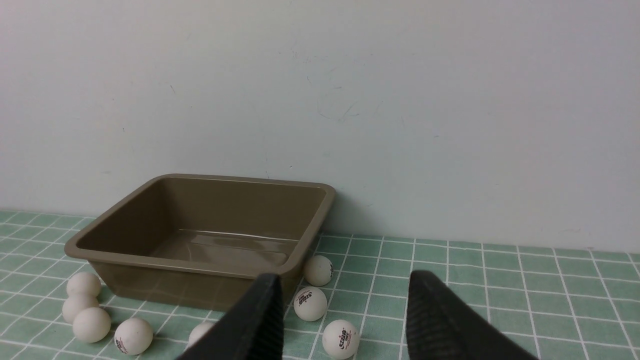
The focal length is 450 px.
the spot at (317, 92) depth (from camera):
634 mm
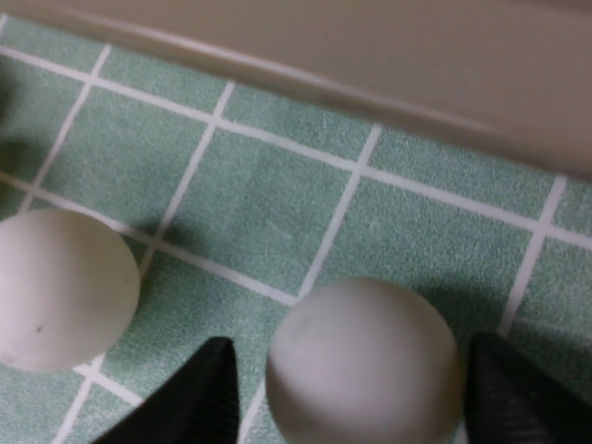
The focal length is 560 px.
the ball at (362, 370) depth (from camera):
98 mm
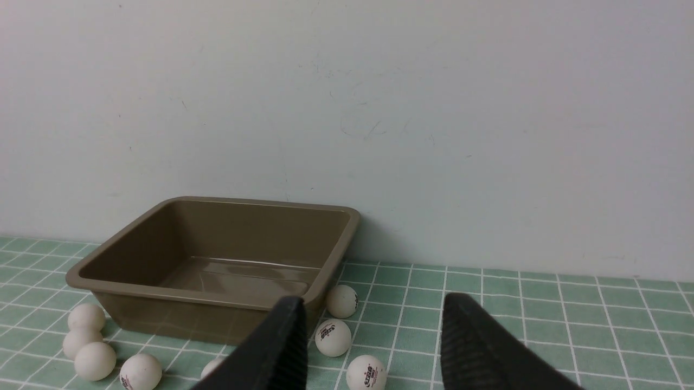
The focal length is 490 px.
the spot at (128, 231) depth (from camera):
667 mm
